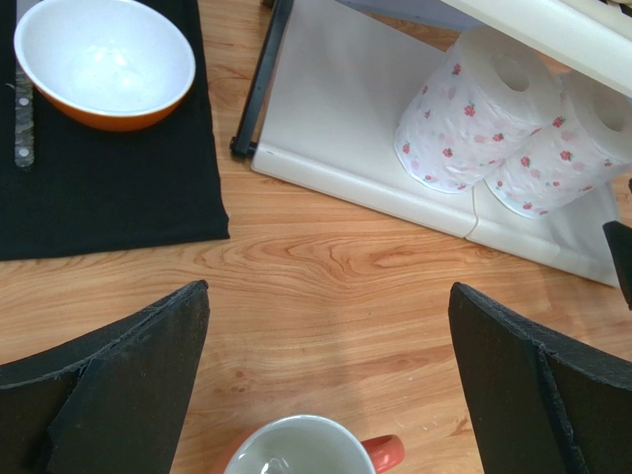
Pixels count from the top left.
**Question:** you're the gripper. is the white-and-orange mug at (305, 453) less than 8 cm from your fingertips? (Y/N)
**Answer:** N

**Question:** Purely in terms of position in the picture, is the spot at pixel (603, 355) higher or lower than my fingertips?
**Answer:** lower

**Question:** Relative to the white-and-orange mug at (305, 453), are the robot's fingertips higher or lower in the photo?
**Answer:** higher

